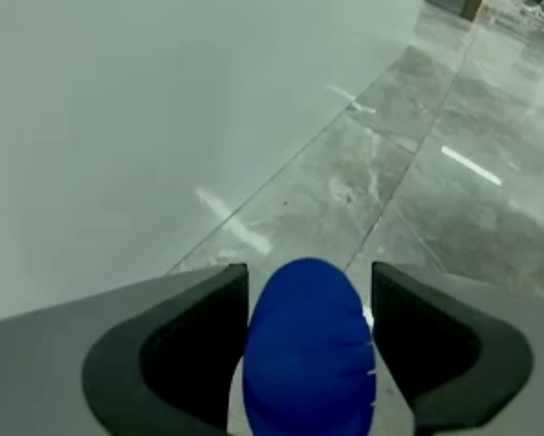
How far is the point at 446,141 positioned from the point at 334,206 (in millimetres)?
238

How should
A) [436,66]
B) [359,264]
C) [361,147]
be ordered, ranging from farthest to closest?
1. [436,66]
2. [361,147]
3. [359,264]

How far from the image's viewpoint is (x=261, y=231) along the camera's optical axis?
300 millimetres

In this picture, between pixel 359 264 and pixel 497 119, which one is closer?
pixel 359 264

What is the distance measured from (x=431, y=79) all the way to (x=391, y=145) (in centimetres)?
27.2

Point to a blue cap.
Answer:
(310, 365)

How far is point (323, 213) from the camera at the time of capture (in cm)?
31.2

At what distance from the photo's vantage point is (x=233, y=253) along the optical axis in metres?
0.285

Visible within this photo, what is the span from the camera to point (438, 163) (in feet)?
1.169

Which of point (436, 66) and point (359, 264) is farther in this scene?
point (436, 66)

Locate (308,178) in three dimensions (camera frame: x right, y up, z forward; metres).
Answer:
(0.044, 0.047, 0.336)

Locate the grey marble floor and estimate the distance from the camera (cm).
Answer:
(484, 187), 33.6 cm

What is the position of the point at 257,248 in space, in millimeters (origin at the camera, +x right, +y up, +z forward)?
(-15, -31, 289)

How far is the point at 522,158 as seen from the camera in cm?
37.1

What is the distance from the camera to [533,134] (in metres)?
0.409

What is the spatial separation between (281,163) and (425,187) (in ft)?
0.637

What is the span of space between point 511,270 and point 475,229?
0.221ft

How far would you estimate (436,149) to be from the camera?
373mm

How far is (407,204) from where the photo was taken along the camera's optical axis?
1.051 ft
